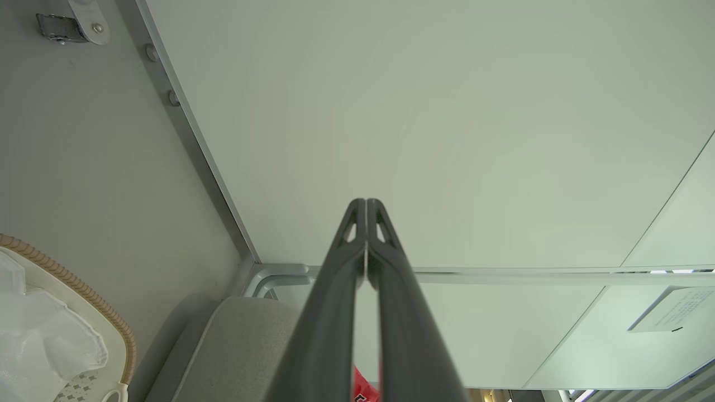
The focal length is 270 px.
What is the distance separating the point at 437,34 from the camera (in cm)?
46.7

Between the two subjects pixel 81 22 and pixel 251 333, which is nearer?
pixel 81 22

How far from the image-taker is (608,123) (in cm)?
51.6

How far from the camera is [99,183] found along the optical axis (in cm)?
46.4

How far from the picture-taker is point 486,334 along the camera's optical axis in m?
0.994

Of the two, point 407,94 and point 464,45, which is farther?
point 407,94

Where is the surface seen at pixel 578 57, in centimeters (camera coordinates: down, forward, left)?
(-23.5, 45.8, -38.7)

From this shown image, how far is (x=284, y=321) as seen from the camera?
2.066 feet

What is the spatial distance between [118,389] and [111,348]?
57 mm

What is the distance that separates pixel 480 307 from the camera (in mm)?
908

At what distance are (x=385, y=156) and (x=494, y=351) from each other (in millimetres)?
973

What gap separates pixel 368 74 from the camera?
1.709 feet

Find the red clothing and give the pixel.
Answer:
(362,388)

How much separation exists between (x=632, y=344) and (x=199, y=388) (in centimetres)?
141.2

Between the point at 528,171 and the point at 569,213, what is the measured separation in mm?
178

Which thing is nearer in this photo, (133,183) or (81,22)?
(81,22)

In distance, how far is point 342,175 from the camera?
2.184 feet

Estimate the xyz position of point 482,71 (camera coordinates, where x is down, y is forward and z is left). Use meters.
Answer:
(-0.221, 0.492, -0.229)
